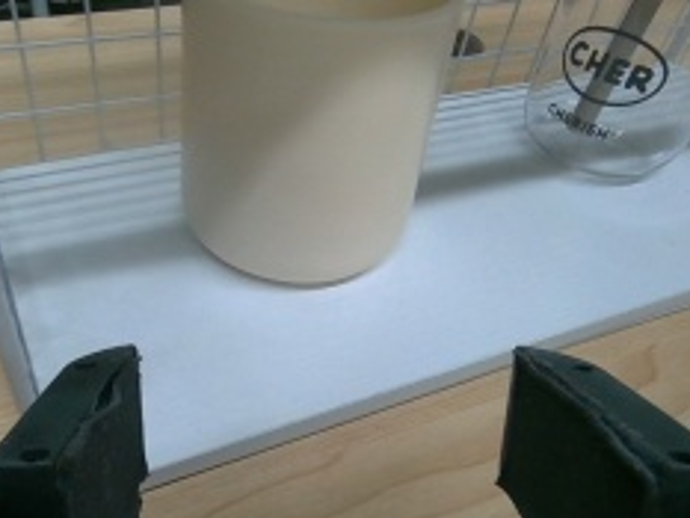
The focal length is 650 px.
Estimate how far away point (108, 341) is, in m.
0.204
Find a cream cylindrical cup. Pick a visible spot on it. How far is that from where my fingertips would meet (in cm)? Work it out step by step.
Where the fingertips would meet: pixel (315, 398), depth ≈ 11.4 cm
Cream cylindrical cup: pixel (306, 134), depth ≈ 18.5 cm
Ahead = object depth - fingertip depth = 18.5 - 11.4 = 7.1 cm
Right of the fingertips ≈ 0.4 cm
Down from the fingertips ≈ -7.1 cm
Straight-line distance = √(ahead² + right² + down²) = √(7.1² + 0.4² + (-7.1)²) = 10.0 cm
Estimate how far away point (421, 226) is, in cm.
25.4
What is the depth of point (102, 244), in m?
0.232
